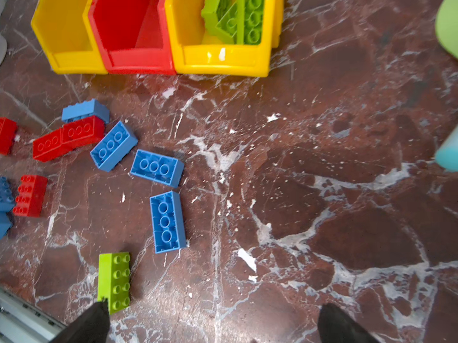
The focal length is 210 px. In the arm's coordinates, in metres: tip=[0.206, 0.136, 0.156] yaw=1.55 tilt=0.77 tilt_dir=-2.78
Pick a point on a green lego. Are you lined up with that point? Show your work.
Green lego: at (114, 271)
Where the gripper would land if lowered straight down: (255, 271)
Offset right in the picture ≈ -0.164 m
Offset up in the picture ≈ -0.002 m
Picture right, in the arm's axes = (cos(yaw), sin(yaw)) = (cos(1.55), sin(1.55)) = (0.021, 1.000)
Picture up, in the arm's axes = (-sin(yaw), cos(yaw)) = (-1.000, 0.021)
Move = offset right · picture right + offset up · picture up = -0.164 · (0.021, 1.000) + (-0.002) · (-1.000, 0.021) = (-0.001, -0.164) m
New position = tip + move = (0.206, 0.136) + (-0.001, -0.164) = (0.205, -0.028) m
Length of the move = √((-0.001)² + (-0.164)²) = 0.164 m
Lined up (within 0.02 m)? 0.164 ≥ 0.02, so no
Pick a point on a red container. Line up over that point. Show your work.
Red container: at (128, 25)
Where the gripper would land if lowered straight down: (255, 271)
Offset right in the picture ≈ -0.172 m
Offset up in the picture ≈ 0.337 m
Picture right, in the arm's axes = (cos(yaw), sin(yaw)) = (cos(1.55), sin(1.55)) = (0.021, 1.000)
Picture up, in the arm's axes = (-sin(yaw), cos(yaw)) = (-1.000, 0.021)
Move = offset right · picture right + offset up · picture up = -0.172 · (0.021, 1.000) + 0.337 · (-1.000, 0.021) = (-0.341, -0.165) m
New position = tip + move = (0.206, 0.136) + (-0.341, -0.165) = (-0.135, -0.029) m
Length of the move = √((-0.341)² + (-0.165)²) = 0.379 m
Lined up to begin with (within 0.02 m)? 0.379 ≥ 0.02, so no
